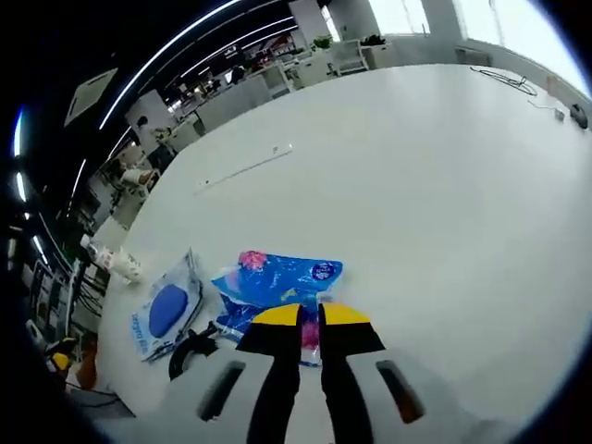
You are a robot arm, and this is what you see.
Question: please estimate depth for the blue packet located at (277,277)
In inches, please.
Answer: Somewhere near 7.9 inches.

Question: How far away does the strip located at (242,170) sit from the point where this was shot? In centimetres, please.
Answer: About 41.3 centimetres.

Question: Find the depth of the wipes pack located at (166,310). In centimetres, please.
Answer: The camera is 21.7 centimetres from the wipes pack located at (166,310).

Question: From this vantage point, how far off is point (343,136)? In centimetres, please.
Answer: Maybe 35.7 centimetres.

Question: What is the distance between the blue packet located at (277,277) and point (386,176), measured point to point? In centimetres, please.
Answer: It comes to 19.4 centimetres.

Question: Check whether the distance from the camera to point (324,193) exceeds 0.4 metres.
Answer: No.

